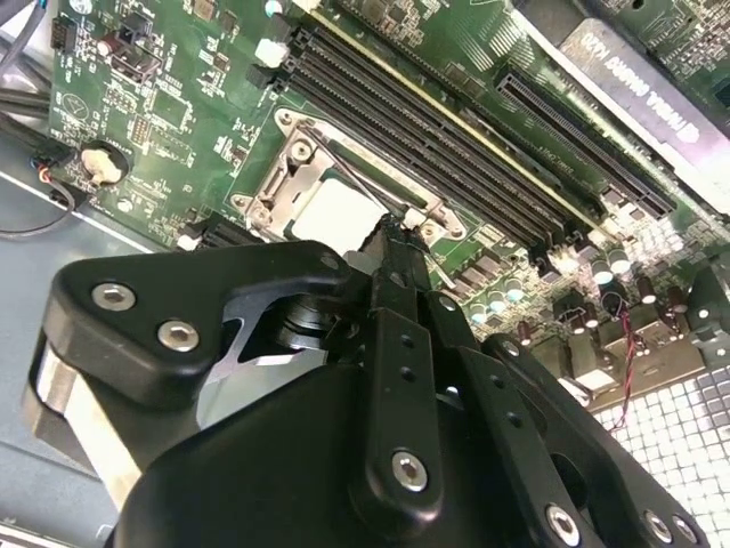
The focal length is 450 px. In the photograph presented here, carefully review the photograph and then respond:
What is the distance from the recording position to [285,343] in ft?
0.351

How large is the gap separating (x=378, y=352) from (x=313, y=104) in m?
0.130

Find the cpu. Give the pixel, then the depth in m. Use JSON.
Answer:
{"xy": [332, 210], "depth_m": 0.212}

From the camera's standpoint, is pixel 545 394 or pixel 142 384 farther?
pixel 545 394

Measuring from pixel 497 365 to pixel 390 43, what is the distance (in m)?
0.124

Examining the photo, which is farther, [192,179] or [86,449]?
[192,179]

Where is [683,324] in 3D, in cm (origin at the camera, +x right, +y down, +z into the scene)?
(15.5, 2.6, 21.7)

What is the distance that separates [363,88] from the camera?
0.575 ft

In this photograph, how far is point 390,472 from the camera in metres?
0.061

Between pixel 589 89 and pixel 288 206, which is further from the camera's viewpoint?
pixel 288 206

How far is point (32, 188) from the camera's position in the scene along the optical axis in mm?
240

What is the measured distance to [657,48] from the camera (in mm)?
149

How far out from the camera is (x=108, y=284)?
0.238 ft

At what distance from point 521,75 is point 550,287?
11.2cm

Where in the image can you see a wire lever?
[348, 171]

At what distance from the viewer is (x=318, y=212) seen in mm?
215

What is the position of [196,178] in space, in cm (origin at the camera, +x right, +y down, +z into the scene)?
(-8.2, -4.6, 22.4)

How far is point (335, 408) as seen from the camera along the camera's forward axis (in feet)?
0.251

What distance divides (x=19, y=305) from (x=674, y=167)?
0.258m
